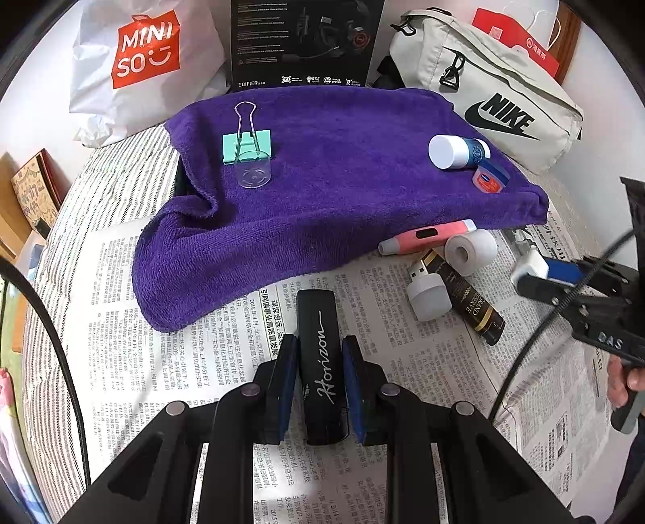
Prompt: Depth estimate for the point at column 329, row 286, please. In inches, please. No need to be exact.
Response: 6 in

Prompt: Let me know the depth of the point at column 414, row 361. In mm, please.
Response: 127 mm

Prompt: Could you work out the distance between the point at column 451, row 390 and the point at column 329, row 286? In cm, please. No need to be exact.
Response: 10 cm

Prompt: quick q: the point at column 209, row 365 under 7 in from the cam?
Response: yes

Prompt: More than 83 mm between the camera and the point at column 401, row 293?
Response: yes

